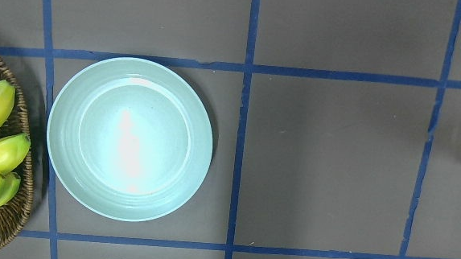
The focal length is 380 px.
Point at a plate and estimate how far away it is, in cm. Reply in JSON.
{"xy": [129, 133], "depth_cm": 46.5}
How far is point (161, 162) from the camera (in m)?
0.473
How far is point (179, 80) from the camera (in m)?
0.431
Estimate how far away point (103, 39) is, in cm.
44.3
